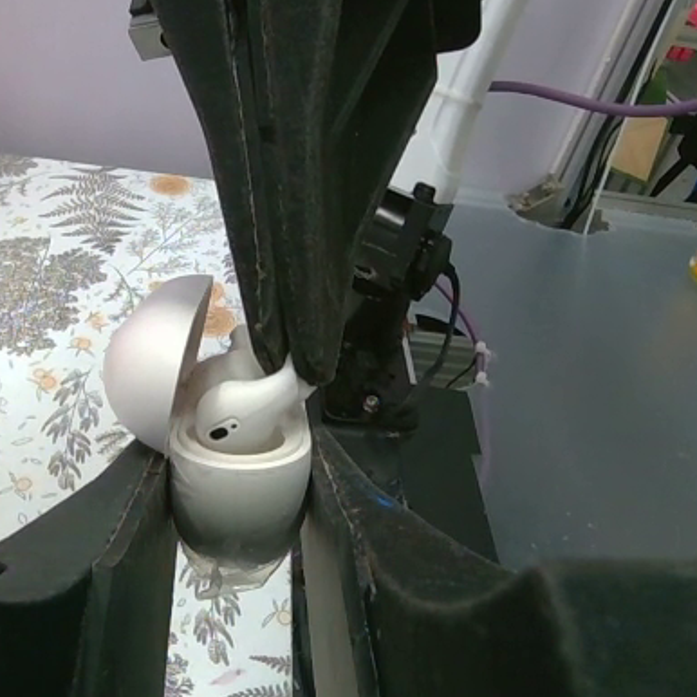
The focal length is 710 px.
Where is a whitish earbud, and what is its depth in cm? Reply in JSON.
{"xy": [239, 410], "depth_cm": 11.4}
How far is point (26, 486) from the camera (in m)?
0.438
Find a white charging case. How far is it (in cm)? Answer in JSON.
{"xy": [235, 501], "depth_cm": 11.0}
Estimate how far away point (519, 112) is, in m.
0.742
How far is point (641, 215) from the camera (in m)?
0.813
